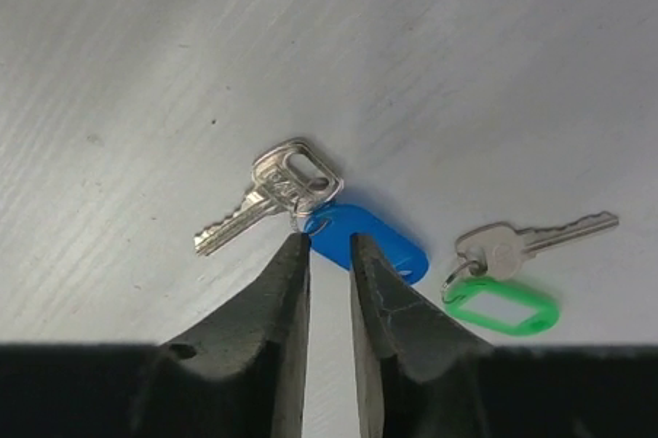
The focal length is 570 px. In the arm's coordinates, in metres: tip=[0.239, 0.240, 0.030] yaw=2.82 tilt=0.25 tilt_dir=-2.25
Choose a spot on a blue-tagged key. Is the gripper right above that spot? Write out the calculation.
Blue-tagged key: pixel (332, 221)
Going straight down, the gripper lands at: (324, 195)
Error right in the image ≈ 0.002 m
Error up in the image ≈ -0.009 m
Image right, in the arm's axes = (cos(yaw), sin(yaw)) = (cos(2.82), sin(2.82)) = (-0.949, 0.316)
Image up, in the arm's axes = (-sin(yaw), cos(yaw)) = (-0.316, -0.949)
Move = error right × image right + error up × image up = 0.002 × (-0.949, 0.316) + (-0.009) × (-0.316, -0.949) = (0.001, 0.009) m
New position = tip + move = (0.239, 0.240) + (0.001, 0.009) = (0.240, 0.249) m
Length of the move = √(0.001² + 0.009²) = 0.009 m
Lined up (within 0.02 m)? 0.009 < 0.02, so yes
